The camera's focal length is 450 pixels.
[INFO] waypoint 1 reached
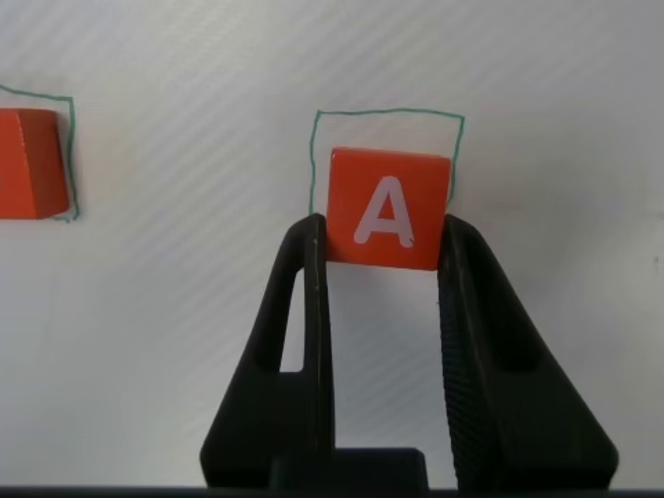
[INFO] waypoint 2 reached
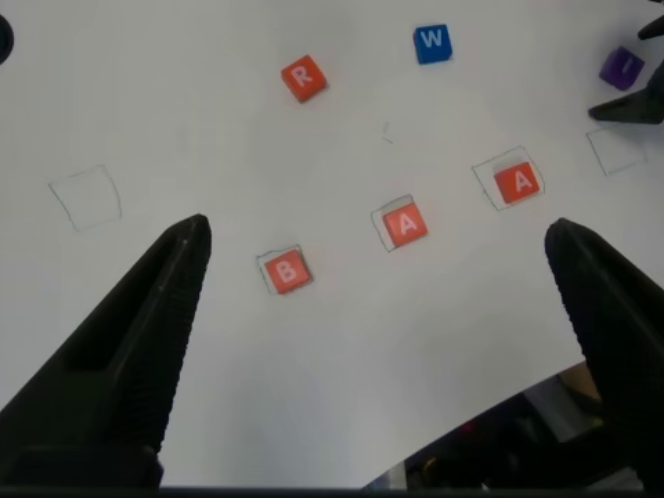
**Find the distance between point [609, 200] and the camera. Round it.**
43cm

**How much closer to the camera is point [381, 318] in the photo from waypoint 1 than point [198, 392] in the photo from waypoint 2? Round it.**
24cm

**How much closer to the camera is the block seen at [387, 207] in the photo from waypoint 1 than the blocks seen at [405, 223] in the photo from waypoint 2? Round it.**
29cm

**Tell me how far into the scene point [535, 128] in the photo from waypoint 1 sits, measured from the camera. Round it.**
13cm

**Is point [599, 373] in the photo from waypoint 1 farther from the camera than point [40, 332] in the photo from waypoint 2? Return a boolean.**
False

